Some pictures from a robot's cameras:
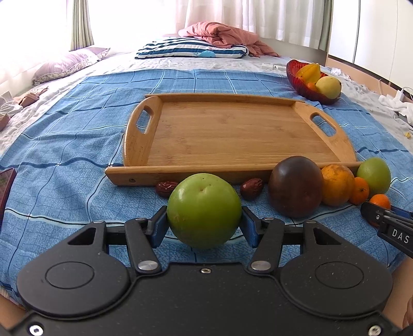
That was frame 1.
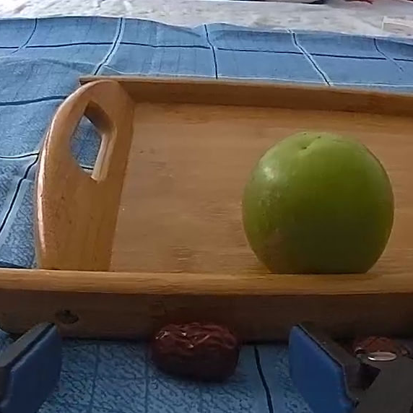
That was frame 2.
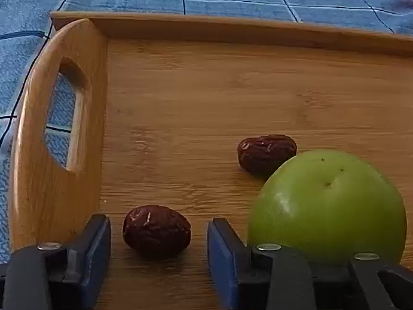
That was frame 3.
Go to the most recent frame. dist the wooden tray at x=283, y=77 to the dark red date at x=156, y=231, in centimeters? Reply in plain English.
Approximately 17.3cm.

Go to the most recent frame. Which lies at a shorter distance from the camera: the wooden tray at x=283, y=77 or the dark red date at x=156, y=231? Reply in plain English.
The dark red date is the nearer one.

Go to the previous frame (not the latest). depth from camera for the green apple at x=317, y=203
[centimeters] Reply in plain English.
Depth: 18.0cm.

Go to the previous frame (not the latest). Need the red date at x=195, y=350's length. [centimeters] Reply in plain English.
Around 2.9cm, longest side.

